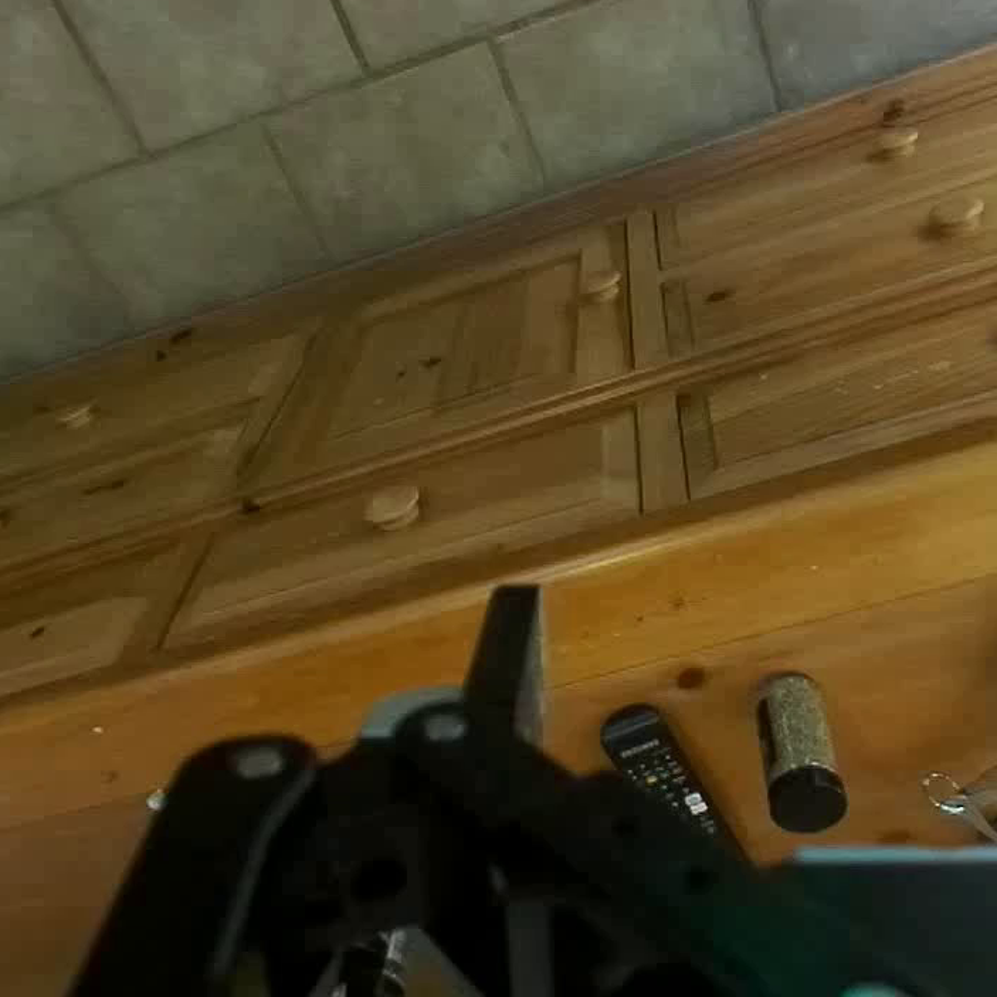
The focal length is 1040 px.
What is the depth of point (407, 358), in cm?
105.5
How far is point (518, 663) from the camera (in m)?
0.13
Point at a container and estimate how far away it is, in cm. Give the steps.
Position in the image: (801, 753)
Opposite edges: (762, 758), (834, 748)
Span in the image = √((834 − 762)² + (758 − 748)²) = 73 px
Actual span ≈ 4.1 cm
Distance from the camera = focal length × actual span ÷ span in the image = 1040 × 4.1 ÷ 73 = 58.4 cm
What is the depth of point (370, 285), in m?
1.27
